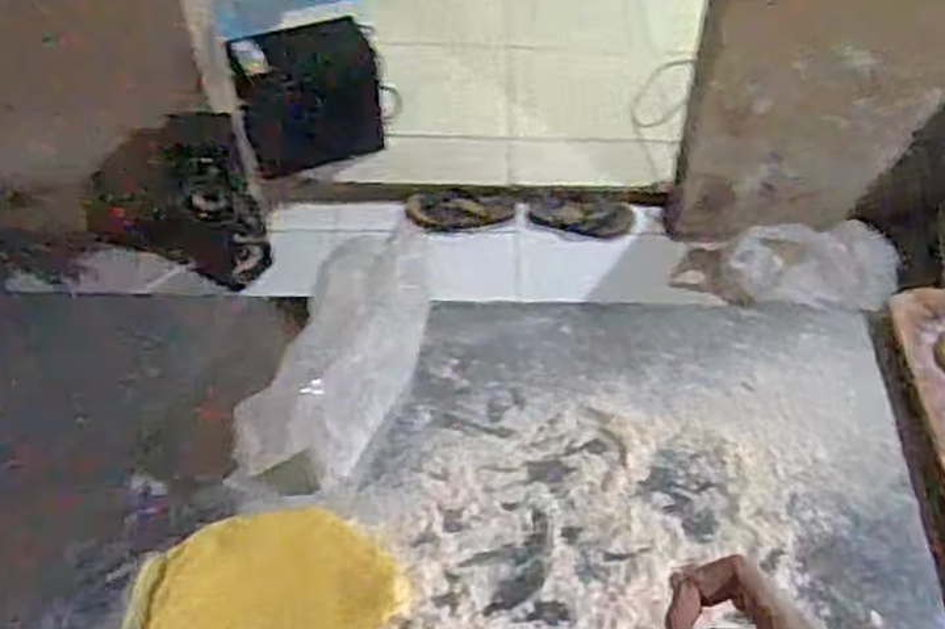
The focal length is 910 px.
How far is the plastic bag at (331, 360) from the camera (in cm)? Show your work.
Endpoints: (416, 230), (259, 496)
Actual span ≈ 21.6 cm
Span in pixels = √((416 − 259)² + (496 − 230)²) = 309 px
Depth = focal length × actual span ÷ span in pixels = 910 × 21.6 ÷ 309 = 63.6 cm
